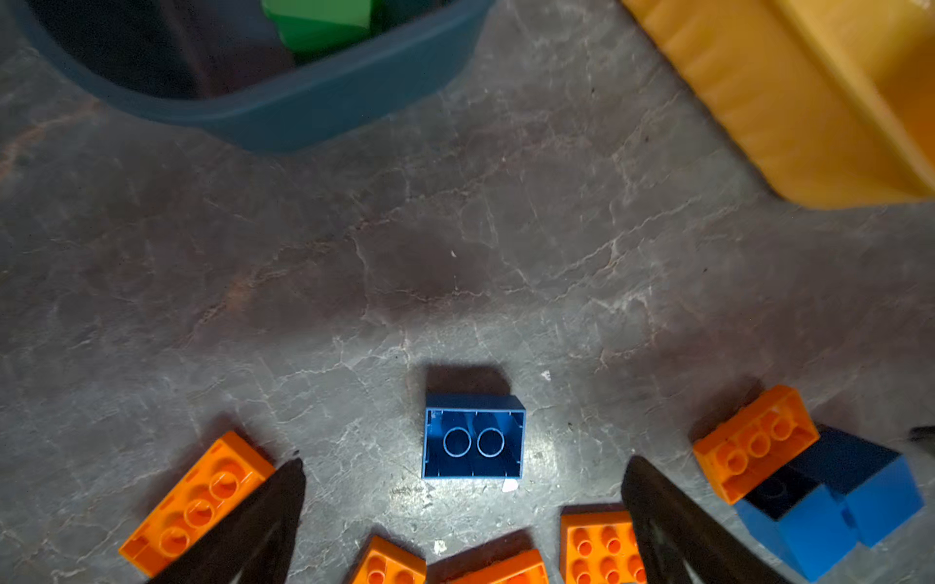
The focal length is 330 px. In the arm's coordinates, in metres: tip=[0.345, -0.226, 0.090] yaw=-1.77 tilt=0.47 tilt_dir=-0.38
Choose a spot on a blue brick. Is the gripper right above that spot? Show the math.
Blue brick: pixel (475, 427)
Going straight down, the gripper lands at: (448, 402)
Offset right in the picture ≈ 0.014 m
Offset up in the picture ≈ -0.012 m
Picture right, in the arm's axes = (cos(yaw), sin(yaw)) = (cos(-1.77), sin(-1.77)) = (-0.198, -0.980)
Picture up, in the arm's axes = (-sin(yaw), cos(yaw)) = (0.980, -0.198)
Move = offset right · picture right + offset up · picture up = 0.014 · (-0.198, -0.980) + (-0.012) · (0.980, -0.198) = (-0.015, -0.011) m
Target = tip + move = (0.345, -0.226) + (-0.015, -0.011) = (0.330, -0.237) m
Length of the move = √((-0.015)² + (-0.011)²) = 0.019 m
Lined up (within 0.02 m)? 0.019 < 0.02, so yes
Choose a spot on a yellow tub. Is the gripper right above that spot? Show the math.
Yellow tub: pixel (813, 76)
Going straight down, the gripper lands at: (448, 402)
Offset right in the picture ≈ 0.141 m
Offset up in the picture ≈ 0.129 m
Picture right, in the arm's axes = (cos(yaw), sin(yaw)) = (cos(-1.77), sin(-1.77)) = (-0.198, -0.980)
Picture up, in the arm's axes = (-sin(yaw), cos(yaw)) = (0.980, -0.198)
Move = offset right · picture right + offset up · picture up = 0.141 · (-0.198, -0.980) + 0.129 · (0.980, -0.198) = (0.099, -0.164) m
Target = tip + move = (0.345, -0.226) + (0.099, -0.164) = (0.444, -0.390) m
Length of the move = √(0.099² + (-0.164)²) = 0.192 m
Lined up (within 0.02 m)? 0.192 ≥ 0.02, so no
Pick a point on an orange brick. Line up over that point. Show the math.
Orange brick: pixel (771, 430)
Going straight down, the gripper lands at: (448, 402)
Offset right in the picture ≈ 0.180 m
Offset up in the picture ≈ -0.024 m
Picture right, in the arm's axes = (cos(yaw), sin(yaw)) = (cos(-1.77), sin(-1.77)) = (-0.198, -0.980)
Picture up, in the arm's axes = (-sin(yaw), cos(yaw)) = (0.980, -0.198)
Move = offset right · picture right + offset up · picture up = 0.180 · (-0.198, -0.980) + (-0.024) · (0.980, -0.198) = (-0.059, -0.172) m
Target = tip + move = (0.345, -0.226) + (-0.059, -0.172) = (0.286, -0.398) m
Length of the move = √((-0.059)² + (-0.172)²) = 0.182 m
Lined up before moving (within 0.02 m)? 0.182 ≥ 0.02, so no
